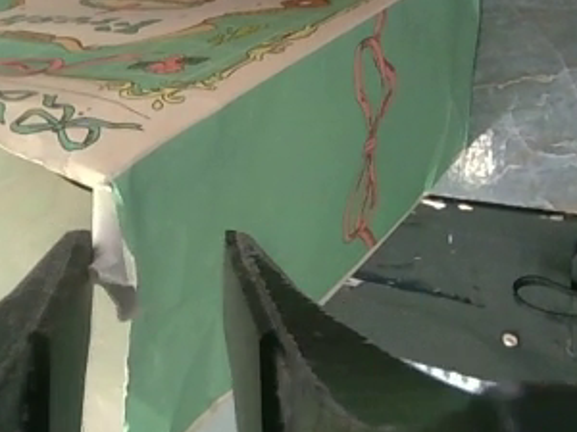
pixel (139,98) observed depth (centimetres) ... 20.1
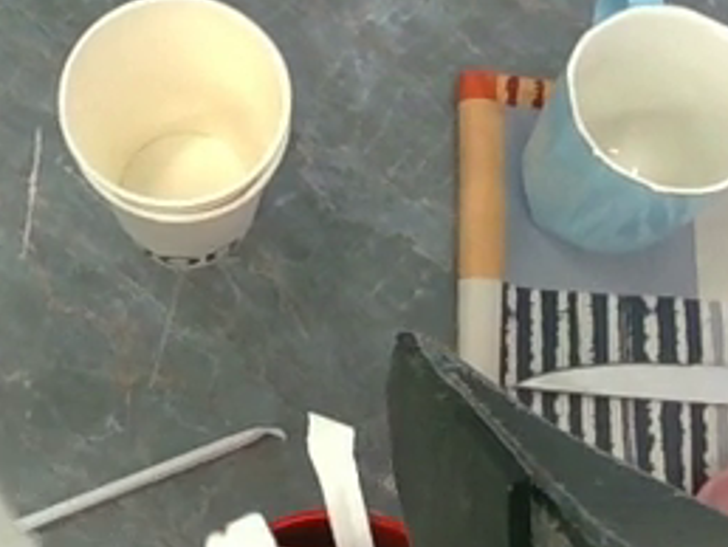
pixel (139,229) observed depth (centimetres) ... 44.6
